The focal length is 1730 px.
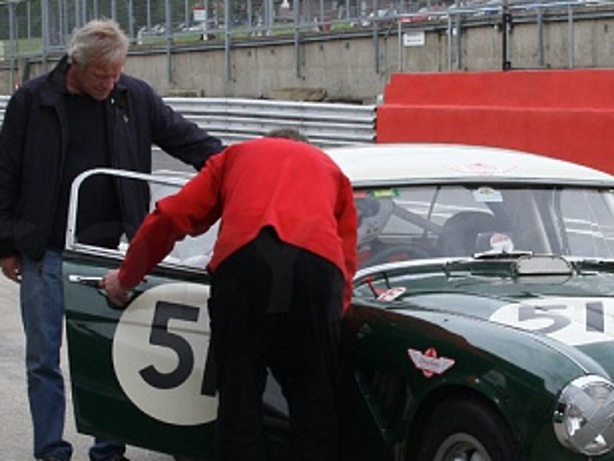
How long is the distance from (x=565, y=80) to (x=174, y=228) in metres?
19.2

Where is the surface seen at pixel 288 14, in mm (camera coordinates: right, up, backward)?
(-393, 4508, -36406)

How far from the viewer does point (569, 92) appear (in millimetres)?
24196

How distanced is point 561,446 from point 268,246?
1233 mm

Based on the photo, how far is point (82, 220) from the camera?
6539 mm

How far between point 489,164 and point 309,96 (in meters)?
29.5

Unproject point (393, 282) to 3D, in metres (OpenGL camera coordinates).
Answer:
(0.29, -0.17, -5.79)

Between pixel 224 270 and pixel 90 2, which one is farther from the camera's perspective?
pixel 90 2

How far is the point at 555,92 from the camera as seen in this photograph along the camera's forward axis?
24.5m

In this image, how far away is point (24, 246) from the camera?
6.49 metres

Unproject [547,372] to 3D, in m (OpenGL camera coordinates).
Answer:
(0.64, -0.38, -4.57)

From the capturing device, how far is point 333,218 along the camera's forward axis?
542 centimetres

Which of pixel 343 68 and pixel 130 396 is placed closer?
pixel 130 396

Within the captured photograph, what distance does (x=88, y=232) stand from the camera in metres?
6.51

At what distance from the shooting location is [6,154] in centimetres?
661

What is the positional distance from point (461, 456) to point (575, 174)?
1811 mm

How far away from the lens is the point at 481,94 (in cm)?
2644

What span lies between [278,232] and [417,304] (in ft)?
1.62

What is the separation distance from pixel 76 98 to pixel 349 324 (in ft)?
5.80

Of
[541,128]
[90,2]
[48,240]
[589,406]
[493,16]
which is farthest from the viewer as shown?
[90,2]

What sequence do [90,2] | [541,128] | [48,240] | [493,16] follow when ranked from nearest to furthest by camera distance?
[48,240], [541,128], [493,16], [90,2]

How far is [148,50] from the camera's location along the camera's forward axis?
140 ft

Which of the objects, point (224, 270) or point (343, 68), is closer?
point (224, 270)
